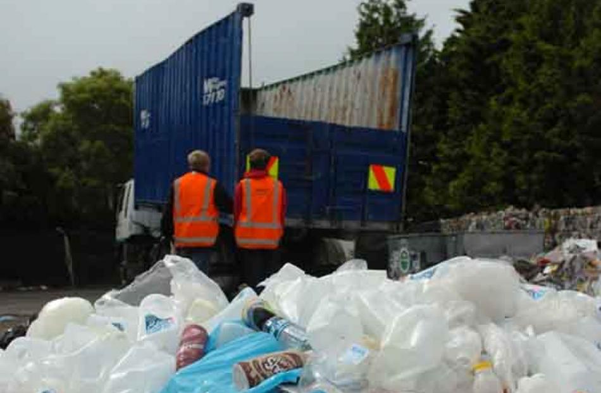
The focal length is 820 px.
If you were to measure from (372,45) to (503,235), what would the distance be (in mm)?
16352

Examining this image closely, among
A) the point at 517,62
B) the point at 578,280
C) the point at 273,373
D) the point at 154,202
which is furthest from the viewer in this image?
the point at 517,62

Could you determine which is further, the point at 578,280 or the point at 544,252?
the point at 544,252

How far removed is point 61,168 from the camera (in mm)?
23625

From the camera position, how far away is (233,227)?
7.50 metres

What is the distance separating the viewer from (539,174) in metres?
14.6

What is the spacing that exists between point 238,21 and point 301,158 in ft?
5.02

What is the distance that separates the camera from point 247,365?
2510 mm

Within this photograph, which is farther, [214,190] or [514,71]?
[514,71]

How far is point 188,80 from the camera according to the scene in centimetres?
1033

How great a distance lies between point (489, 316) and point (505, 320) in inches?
2.6

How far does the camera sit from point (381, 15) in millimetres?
22250

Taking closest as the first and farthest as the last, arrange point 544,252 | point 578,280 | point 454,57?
point 578,280 → point 544,252 → point 454,57

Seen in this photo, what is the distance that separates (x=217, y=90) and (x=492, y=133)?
8.13 meters

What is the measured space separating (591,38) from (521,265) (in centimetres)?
923

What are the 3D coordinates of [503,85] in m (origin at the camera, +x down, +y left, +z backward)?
(-2.27, -4.14, -16.78)

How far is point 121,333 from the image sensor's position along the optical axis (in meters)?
3.21

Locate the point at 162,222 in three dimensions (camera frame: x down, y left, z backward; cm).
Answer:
(22, 116, -696)

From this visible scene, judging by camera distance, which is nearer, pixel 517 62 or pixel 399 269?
pixel 399 269

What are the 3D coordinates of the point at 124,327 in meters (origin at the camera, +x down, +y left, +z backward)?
(0.53, 0.71, -3.34)

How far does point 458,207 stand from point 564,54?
3820mm

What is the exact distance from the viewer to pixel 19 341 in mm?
3326

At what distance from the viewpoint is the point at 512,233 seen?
6.25 metres
